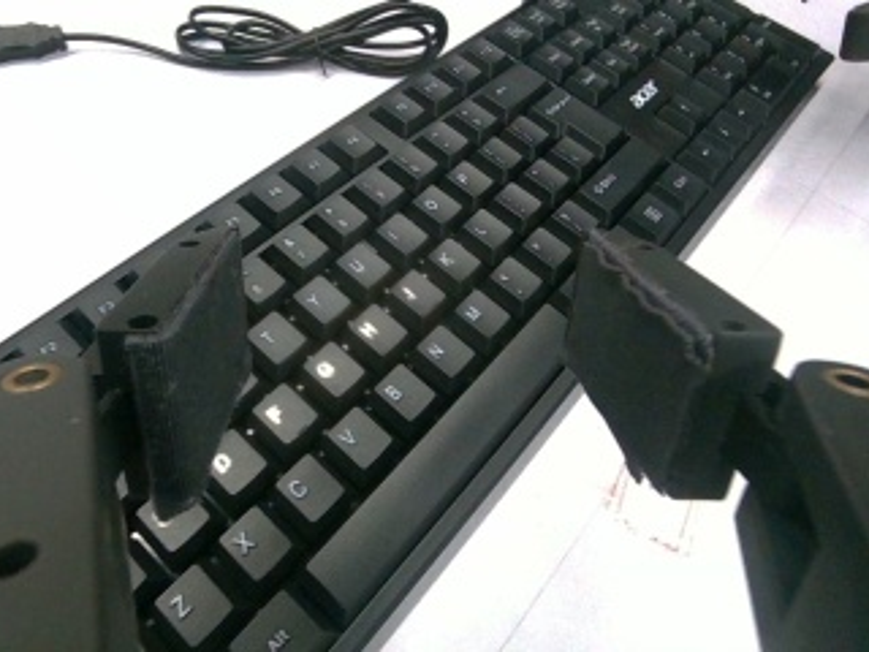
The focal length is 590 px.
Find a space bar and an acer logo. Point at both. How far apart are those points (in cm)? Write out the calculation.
Space bar: pixel (351, 566), depth ≈ 14.4 cm
Acer logo: pixel (647, 91), depth ≈ 25.8 cm
Difference in the image plane ≈ 20.7 cm
Depth difference = 25.8 − 14.4 = 11.4 cm
Distance = √(difference in the image plane² + depth difference²) = √(20.7² + 11.4²) = 23.6 cm
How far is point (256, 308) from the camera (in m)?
0.18
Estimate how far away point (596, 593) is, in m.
0.16
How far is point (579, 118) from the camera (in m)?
0.24
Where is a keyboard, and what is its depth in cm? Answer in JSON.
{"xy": [598, 115], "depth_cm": 23.9}
